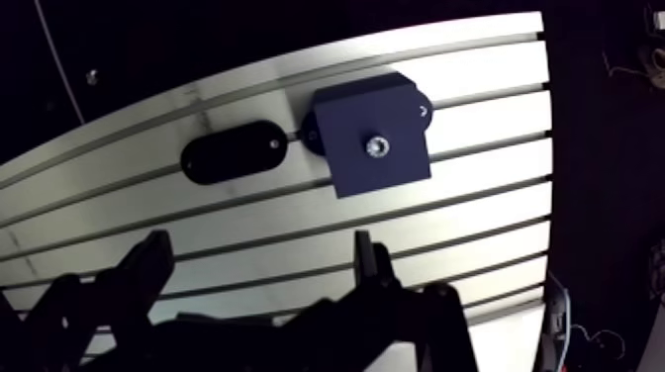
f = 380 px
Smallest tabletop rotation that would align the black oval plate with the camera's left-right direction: 13 degrees
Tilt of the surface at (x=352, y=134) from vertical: 89 degrees
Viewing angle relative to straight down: 24 degrees
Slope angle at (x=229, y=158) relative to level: 5 degrees
